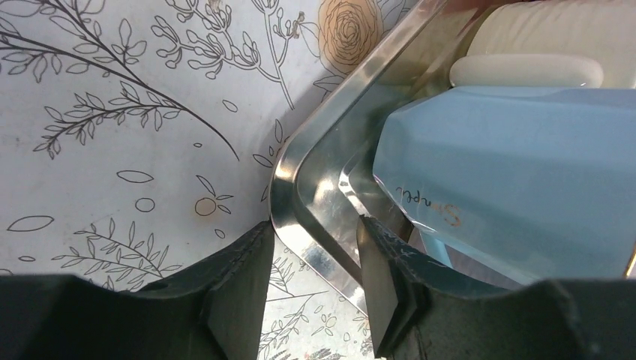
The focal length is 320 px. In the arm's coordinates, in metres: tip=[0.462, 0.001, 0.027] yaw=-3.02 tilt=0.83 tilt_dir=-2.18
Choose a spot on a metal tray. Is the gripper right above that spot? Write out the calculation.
Metal tray: at (325, 190)
Going straight down, the gripper lands at: (301, 216)
Error right in the image ≈ 0.018 m
Error up in the image ≈ 0.009 m
Image right, in the arm's axes = (cos(yaw), sin(yaw)) = (cos(-3.02), sin(-3.02)) = (-0.993, -0.121)
Image up, in the arm's axes = (-sin(yaw), cos(yaw)) = (0.121, -0.993)
Move = error right × image right + error up × image up = 0.018 × (-0.993, -0.121) + 0.009 × (0.121, -0.993) = (-0.017, -0.011) m
Target = tip + move = (0.462, 0.001) + (-0.017, -0.011) = (0.445, -0.010) m
Distance to move = √((-0.017)² + (-0.011)²) = 0.02025 m
Lined up (within 0.02 m)? 0.02025 ≥ 0.02, so no
